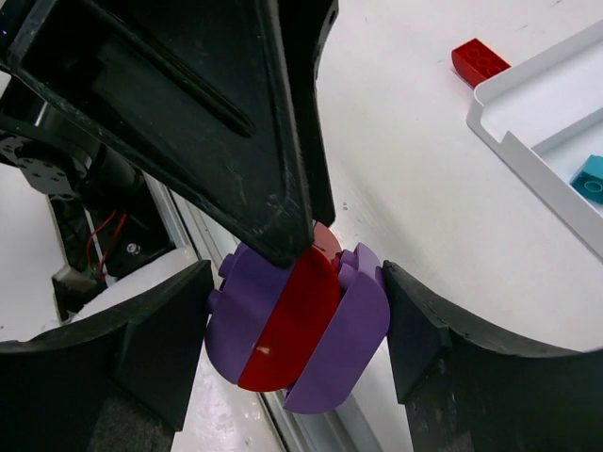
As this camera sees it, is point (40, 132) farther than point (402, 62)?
No

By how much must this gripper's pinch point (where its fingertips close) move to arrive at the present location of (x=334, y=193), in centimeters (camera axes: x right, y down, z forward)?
(3.0, -4.9, 22.3)

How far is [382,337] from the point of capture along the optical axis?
0.124 m

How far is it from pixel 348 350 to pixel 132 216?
1.105 feet

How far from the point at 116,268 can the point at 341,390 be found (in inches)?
12.40

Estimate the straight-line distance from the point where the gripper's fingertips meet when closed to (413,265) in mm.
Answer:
205

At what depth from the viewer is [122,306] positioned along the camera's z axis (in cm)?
9.8

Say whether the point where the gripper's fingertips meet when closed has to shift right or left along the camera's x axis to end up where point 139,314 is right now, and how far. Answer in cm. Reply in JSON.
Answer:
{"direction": "left", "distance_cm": 3.6}

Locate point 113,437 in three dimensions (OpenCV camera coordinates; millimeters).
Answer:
(-42, 46, 79)

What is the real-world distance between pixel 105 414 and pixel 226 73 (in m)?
0.081

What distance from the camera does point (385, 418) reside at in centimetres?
28.3

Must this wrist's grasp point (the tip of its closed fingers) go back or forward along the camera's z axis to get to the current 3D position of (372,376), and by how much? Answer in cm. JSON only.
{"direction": "forward", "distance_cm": 14.8}

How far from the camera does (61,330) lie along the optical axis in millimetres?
79

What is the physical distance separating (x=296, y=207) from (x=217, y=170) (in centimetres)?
2.3

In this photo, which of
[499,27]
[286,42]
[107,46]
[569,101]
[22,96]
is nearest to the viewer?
[107,46]

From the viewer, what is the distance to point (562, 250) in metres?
0.313

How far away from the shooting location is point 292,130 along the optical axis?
0.310 ft

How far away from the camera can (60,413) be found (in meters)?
0.063

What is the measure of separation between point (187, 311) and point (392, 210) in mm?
265

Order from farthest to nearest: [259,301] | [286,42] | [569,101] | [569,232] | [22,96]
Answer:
[569,101]
[569,232]
[22,96]
[286,42]
[259,301]

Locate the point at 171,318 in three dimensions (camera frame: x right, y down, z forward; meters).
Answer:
(-0.040, 0.028, 0.107)

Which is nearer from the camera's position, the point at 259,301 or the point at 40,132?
the point at 259,301

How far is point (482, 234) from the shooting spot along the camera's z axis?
330mm

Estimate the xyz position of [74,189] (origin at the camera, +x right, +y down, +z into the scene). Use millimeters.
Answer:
(-211, -30, 329)

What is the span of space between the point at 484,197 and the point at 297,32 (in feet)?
0.808

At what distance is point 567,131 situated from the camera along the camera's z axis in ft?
1.122
